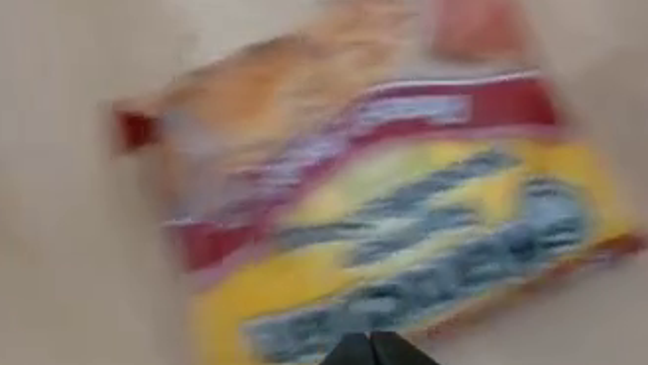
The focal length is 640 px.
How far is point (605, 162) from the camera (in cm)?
20.0
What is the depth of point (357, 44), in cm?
18.1
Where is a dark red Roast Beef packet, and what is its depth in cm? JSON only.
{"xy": [383, 265], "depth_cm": 15.6}
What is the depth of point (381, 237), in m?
0.158
